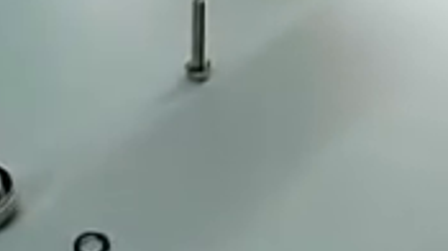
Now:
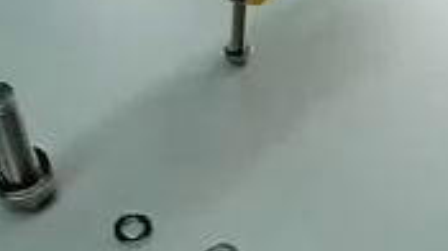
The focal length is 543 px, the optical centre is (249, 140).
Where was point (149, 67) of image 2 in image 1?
[113, 84]
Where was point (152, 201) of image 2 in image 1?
[111, 220]
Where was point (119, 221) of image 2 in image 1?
[77, 240]
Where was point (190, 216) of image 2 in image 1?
[149, 236]
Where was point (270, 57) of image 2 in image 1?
[232, 73]
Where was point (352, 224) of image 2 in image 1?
[310, 240]
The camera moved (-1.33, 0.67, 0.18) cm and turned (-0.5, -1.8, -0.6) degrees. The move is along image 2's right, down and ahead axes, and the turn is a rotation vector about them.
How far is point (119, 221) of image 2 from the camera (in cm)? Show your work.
Same point in image 1: (77, 240)
Lens distortion: too large to triangulate
Depth by eye ≈ 26.5 cm
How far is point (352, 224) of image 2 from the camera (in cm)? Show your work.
Same point in image 1: (310, 240)
Lens distortion: small
Corrected for the turn = (310, 240) rotated by (0.5, 1.8, 0.6) degrees = (326, 236)
Disparity in x = 326 − 352 = -26 px
Pixels from centre = 326 − 249 = 77 px
Depth = (focal length × move right − pixels from centre × move ahead) ÷ disparity = (543 × (-1.33) − 77 × 0.18) ÷ (-26) = (-722.19 − 13.86) ÷ (-26) = -736.05 ÷ (-26) = 28.3 cm
